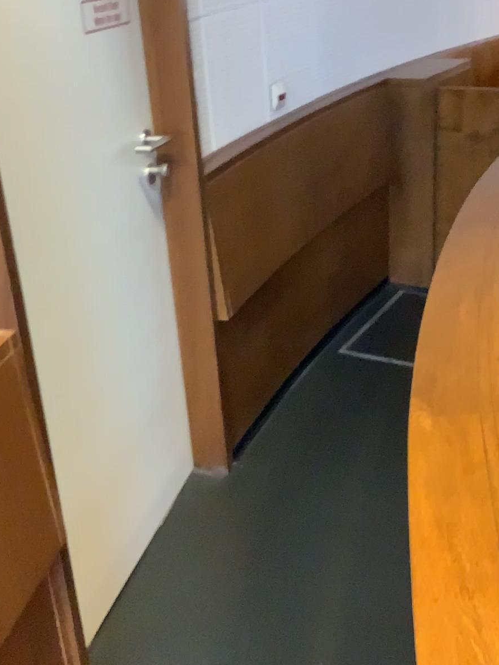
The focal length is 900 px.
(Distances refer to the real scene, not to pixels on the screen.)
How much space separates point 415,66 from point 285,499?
2197 millimetres

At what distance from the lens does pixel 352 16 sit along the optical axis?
10.9 feet

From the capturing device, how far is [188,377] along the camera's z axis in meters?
2.54

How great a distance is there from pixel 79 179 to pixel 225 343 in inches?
33.2

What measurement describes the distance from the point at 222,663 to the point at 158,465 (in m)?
0.61

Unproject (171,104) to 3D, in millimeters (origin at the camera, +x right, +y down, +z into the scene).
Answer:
(-188, -551, 2175)

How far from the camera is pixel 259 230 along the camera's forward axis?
8.93 ft

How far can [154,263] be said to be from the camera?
7.62 feet

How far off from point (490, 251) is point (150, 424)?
3.22 feet

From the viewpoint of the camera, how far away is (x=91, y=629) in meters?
2.09

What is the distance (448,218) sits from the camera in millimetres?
3660

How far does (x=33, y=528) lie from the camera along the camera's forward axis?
4.99ft

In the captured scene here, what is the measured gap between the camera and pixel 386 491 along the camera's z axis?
2513 mm

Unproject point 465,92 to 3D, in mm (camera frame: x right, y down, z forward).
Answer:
(855, -952, 3502)

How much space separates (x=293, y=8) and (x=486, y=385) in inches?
75.3

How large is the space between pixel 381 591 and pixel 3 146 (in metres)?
1.31

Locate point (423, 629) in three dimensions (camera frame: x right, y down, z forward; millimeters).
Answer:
(185, 315, 966)

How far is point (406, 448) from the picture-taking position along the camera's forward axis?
131cm
